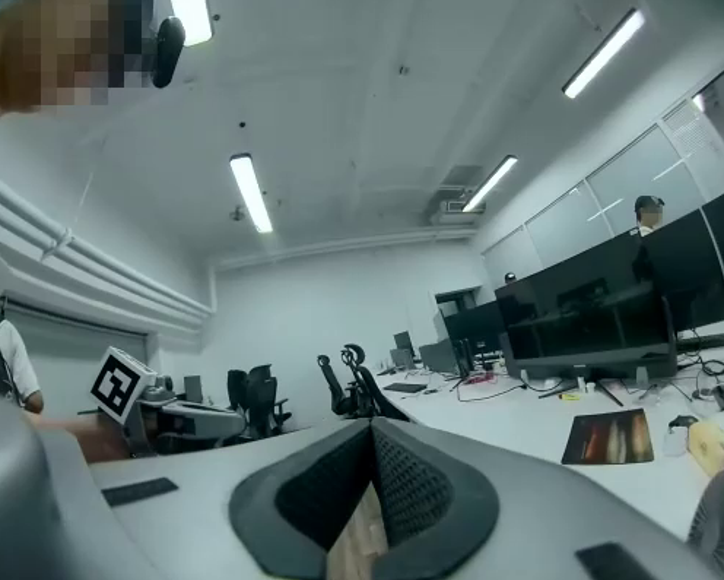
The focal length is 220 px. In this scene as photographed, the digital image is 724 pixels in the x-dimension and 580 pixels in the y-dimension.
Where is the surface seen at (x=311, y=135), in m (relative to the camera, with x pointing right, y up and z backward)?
(-0.592, 1.799, -2.278)

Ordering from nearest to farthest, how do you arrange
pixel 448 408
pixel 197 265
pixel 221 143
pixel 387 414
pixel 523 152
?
pixel 448 408 → pixel 387 414 → pixel 221 143 → pixel 523 152 → pixel 197 265

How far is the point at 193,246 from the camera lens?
3.204 metres

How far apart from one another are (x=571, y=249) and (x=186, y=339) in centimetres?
564.6

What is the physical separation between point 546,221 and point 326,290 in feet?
11.918

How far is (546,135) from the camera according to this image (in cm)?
220.5

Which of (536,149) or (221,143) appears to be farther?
(536,149)

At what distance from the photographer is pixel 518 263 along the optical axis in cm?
327.6

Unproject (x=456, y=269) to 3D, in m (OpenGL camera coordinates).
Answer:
(1.898, 0.433, -4.234)

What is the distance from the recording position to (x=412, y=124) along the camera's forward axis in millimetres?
2502

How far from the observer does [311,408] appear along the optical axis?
3.062 m

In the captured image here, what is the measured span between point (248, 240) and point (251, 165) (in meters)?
2.134

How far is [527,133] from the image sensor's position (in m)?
2.482

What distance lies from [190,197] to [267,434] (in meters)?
3.025

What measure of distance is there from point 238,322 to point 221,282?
76.5 centimetres

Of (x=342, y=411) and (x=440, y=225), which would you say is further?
(x=440, y=225)

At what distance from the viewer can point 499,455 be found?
2.19 inches

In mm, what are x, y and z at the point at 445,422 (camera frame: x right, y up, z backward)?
(329, -521, -741)

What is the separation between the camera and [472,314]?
63.19 inches

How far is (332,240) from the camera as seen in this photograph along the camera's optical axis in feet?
12.073

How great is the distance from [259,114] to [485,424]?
2958 mm

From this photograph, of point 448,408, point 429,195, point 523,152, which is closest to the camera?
point 448,408

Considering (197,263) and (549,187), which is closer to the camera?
(549,187)
